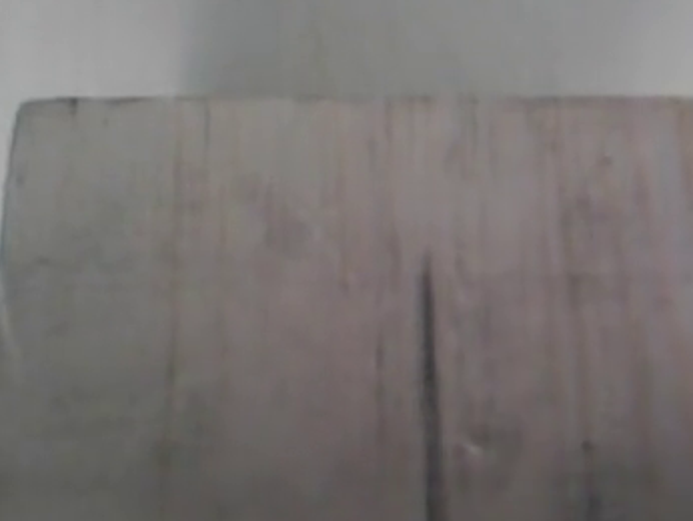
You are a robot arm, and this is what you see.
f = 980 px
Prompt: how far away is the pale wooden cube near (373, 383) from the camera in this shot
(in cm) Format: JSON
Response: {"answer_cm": 10.1}

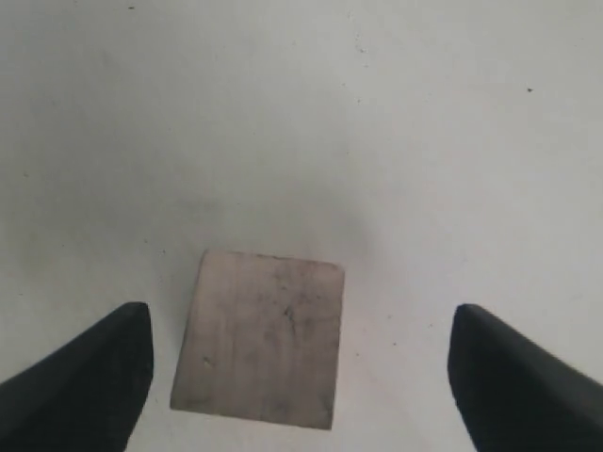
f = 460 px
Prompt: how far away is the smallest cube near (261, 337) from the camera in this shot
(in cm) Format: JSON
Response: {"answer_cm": 11.5}

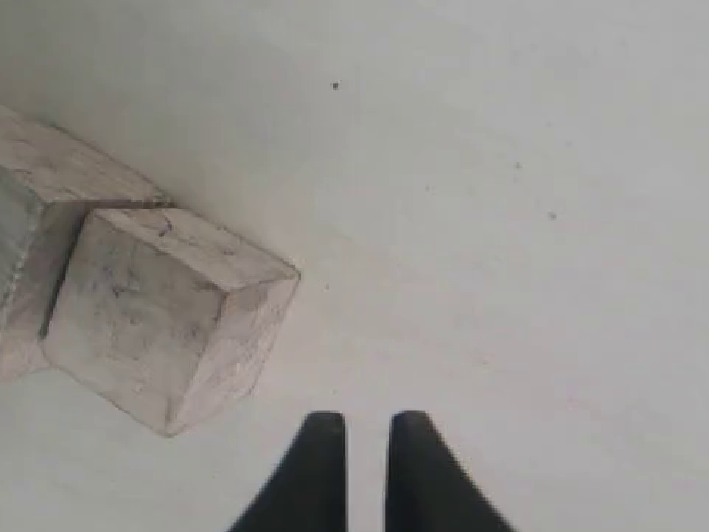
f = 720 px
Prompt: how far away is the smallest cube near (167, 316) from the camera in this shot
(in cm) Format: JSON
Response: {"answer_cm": 16.3}

